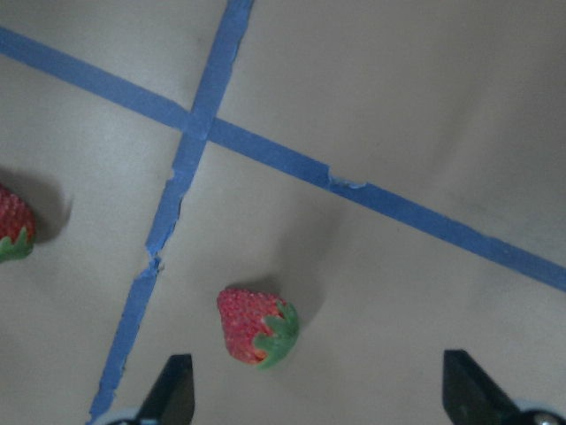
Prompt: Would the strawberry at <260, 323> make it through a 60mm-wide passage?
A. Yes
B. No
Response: A

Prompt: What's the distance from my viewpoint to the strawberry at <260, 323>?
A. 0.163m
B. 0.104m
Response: A

